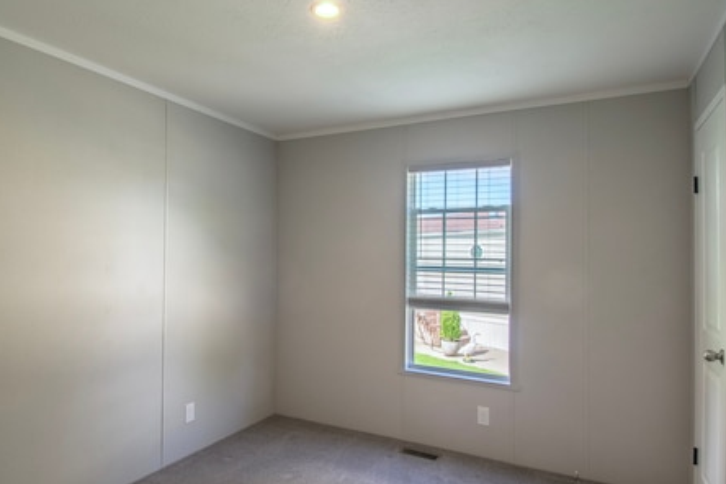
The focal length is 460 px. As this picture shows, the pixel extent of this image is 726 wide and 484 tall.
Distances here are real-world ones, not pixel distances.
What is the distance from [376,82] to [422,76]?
0.29 meters

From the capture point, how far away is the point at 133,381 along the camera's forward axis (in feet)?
9.17

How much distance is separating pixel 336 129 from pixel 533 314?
83.6 inches

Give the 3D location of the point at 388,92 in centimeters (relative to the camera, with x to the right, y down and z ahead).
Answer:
(16, -99, 307)

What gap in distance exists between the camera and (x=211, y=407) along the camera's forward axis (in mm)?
3427

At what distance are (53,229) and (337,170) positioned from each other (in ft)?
7.18

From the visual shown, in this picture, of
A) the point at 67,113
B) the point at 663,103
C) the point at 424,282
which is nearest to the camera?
the point at 67,113

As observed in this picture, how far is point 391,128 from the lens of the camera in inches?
147

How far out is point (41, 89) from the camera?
2.31 meters

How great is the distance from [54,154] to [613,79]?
3.25 metres

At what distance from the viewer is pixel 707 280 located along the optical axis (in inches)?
102

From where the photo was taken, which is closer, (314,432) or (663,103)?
(663,103)

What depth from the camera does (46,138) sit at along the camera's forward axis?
7.65 feet

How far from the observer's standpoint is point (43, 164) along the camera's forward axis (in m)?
2.32

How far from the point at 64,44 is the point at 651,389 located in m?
3.92

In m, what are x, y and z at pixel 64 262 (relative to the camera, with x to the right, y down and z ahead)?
(-1.64, 0.11, 2.41)

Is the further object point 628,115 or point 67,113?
point 628,115

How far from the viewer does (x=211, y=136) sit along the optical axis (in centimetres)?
343

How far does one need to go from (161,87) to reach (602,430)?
3629 millimetres

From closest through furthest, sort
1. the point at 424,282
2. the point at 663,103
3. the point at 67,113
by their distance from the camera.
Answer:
the point at 67,113 < the point at 663,103 < the point at 424,282

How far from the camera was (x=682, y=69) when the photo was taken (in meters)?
2.75

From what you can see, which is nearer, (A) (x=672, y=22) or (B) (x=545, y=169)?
(A) (x=672, y=22)

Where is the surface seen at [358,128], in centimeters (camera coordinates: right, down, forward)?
(-5, -94, 383)
